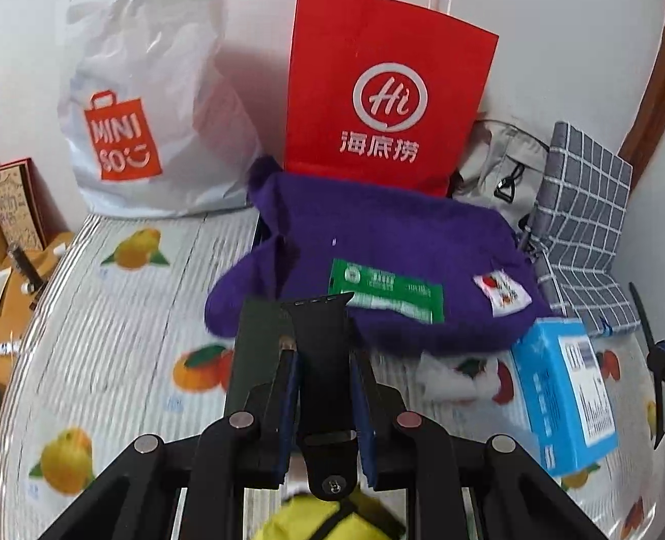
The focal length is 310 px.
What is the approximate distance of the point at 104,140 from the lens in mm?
235

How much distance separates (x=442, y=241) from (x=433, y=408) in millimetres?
223

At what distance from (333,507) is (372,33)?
0.412 meters

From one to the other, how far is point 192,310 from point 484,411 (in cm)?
29.5

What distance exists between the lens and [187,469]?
0.059m

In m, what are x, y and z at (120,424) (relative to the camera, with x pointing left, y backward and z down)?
(0.173, -0.189, 0.125)

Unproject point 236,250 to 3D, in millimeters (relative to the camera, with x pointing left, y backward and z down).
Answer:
(105, -333, -21)

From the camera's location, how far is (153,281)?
28.5 centimetres

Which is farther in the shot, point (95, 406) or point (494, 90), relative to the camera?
point (494, 90)

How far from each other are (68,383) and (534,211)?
59.7 centimetres

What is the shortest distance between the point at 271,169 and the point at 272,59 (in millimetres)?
169

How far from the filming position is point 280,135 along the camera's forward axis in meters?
0.446

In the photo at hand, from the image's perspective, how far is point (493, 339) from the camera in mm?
279

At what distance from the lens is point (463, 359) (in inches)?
11.28

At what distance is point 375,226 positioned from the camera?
15.37 inches

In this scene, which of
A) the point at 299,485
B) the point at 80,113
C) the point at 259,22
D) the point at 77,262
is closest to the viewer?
the point at 299,485

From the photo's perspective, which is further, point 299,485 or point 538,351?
point 538,351

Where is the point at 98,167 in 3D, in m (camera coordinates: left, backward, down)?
(0.257, -0.262, -0.117)

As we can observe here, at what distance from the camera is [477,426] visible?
241 mm

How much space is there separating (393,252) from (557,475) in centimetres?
30.7

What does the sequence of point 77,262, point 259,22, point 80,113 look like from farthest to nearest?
1. point 259,22
2. point 77,262
3. point 80,113

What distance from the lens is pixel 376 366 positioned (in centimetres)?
26.8

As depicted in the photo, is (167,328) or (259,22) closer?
(167,328)
